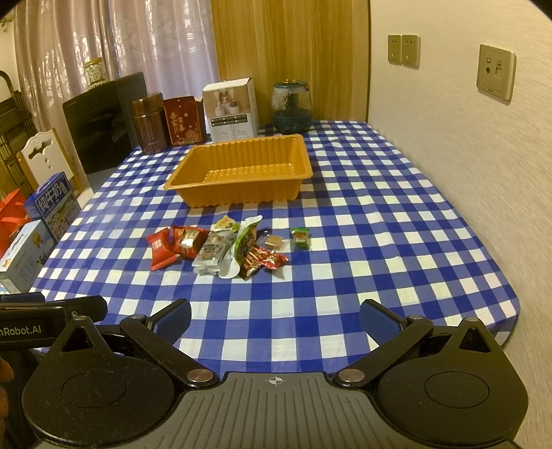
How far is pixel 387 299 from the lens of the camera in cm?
30.5

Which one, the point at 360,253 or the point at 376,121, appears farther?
the point at 376,121

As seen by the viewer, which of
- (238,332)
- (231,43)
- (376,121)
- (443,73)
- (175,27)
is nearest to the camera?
(238,332)

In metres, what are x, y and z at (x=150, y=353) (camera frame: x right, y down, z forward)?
(-0.036, 0.033, 0.063)

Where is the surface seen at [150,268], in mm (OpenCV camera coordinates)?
(-202, 47, 380)

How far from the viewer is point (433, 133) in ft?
1.552

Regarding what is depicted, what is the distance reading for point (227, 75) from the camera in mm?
719

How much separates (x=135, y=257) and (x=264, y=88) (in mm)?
678

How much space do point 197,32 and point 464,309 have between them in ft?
5.963

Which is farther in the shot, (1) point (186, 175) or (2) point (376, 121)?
(2) point (376, 121)

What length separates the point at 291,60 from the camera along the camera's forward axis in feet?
2.294

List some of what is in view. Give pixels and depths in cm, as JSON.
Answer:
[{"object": "tray", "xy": [300, 152], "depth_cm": 51.7}, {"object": "green candy", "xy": [301, 237], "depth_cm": 39.0}]

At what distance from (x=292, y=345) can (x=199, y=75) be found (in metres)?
1.715

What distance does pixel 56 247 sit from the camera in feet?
1.413

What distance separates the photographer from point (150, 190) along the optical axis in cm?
57.7

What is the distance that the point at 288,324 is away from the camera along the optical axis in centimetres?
29.4

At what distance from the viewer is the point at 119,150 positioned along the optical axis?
0.926 m

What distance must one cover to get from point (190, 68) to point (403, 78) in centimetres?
141.0
